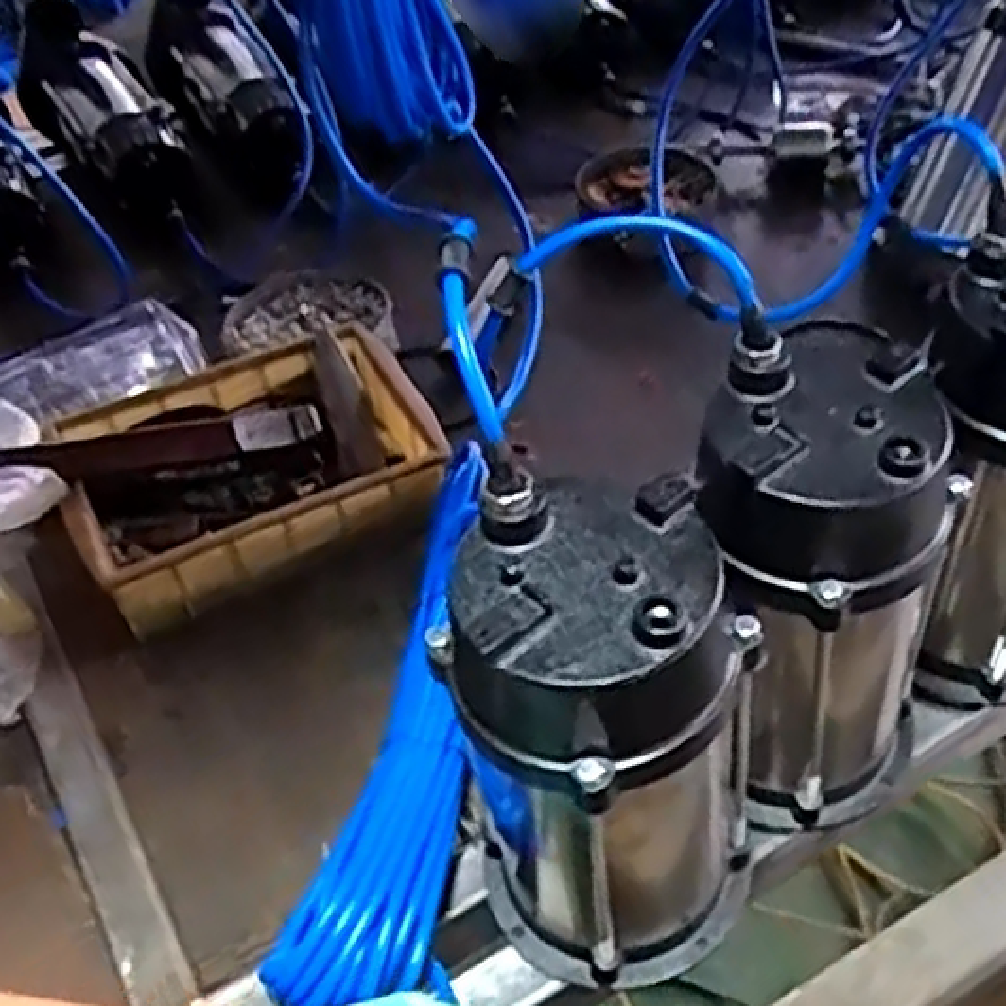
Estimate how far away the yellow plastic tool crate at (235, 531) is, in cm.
81.8
